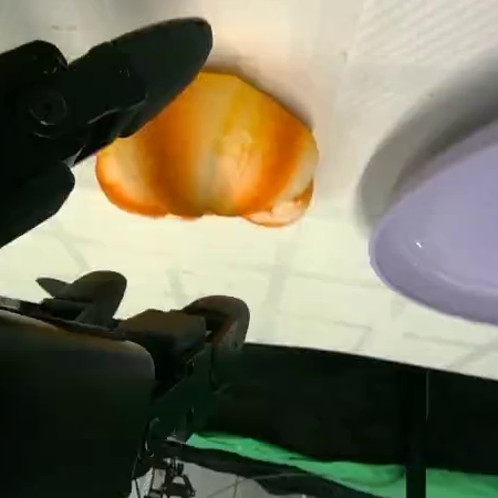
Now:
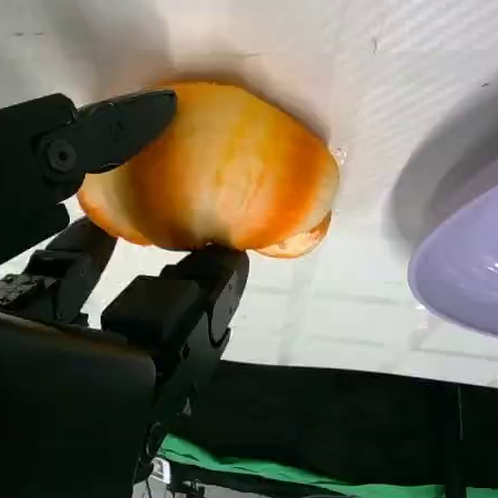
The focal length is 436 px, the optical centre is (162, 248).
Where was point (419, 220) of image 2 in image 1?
[383, 207]
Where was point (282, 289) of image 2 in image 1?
[266, 266]
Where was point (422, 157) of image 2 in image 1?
[384, 151]
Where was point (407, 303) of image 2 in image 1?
[375, 284]
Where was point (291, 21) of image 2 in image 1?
[280, 34]
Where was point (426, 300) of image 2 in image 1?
[386, 277]
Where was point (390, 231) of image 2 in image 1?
[360, 217]
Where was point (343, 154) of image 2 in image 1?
[320, 145]
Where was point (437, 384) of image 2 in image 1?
[407, 372]
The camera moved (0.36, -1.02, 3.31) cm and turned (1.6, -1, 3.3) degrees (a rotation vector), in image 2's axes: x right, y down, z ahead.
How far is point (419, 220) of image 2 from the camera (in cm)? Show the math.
In image 1: (383, 207)
Lens distortion: small
Corrected for the turn = (383, 207) rotated by (-1.6, 1, -3.3) degrees = (390, 206)
Disparity in x = 390 - 419 = -29 px
Pixels from centre = 390 - 162 = 228 px
Depth = (focal length · move right - pixels from centre · move ahead) / disparity = (436 · 0.36 - 228 · 3.31) / (-29) = (156.96 - 754.68) / (-29) = -597.72 / (-29) = 20.6 cm
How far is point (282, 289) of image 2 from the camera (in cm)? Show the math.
In image 1: (266, 266)
Lens distortion: small
Corrected for the turn = (266, 266) rotated by (-1.6, 1, -3.3) degrees = (275, 272)
Disparity in y = 272 - 289 = -17 px
Pixels from centre = 272 - 248 = 24 px
Depth = (focal length · move down - pixels from centre · move ahead) / disparity = (436 · (-1.02) - 24 · 3.31) / (-17) = (-444.72 - 79.44) / (-17) = -524.16 / (-17) = 30.8 cm
